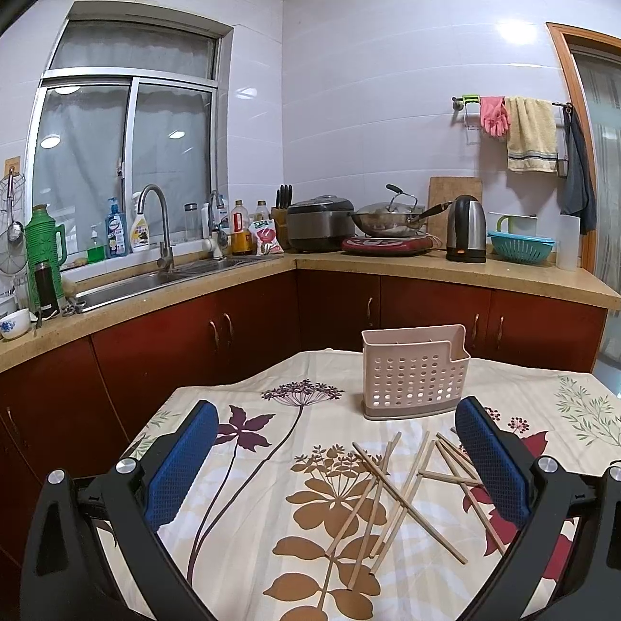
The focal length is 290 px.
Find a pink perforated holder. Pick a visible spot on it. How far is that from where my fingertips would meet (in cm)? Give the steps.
Where the fingertips would meet: at (334, 397), depth ≈ 13.1 cm
Pink perforated holder: at (416, 369), depth ≈ 45.6 cm
Forward = object depth - fingertip depth = 45.6 - 13.1 = 32.5 cm
Right of the fingertips ≈ 13.2 cm
Down from the fingertips ≈ 4.4 cm
Total distance = sqrt(forward^2 + right^2 + down^2) = sqrt(32.5^2 + 13.2^2 + 4.4^2) = 35.4 cm
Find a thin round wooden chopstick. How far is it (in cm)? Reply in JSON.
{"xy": [392, 490], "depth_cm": 33.9}
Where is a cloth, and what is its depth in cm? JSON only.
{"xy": [533, 126], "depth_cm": 80.0}
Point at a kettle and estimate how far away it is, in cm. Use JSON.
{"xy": [466, 223], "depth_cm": 85.8}
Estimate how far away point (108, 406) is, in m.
0.58
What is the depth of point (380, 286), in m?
0.95
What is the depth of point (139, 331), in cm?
63.8
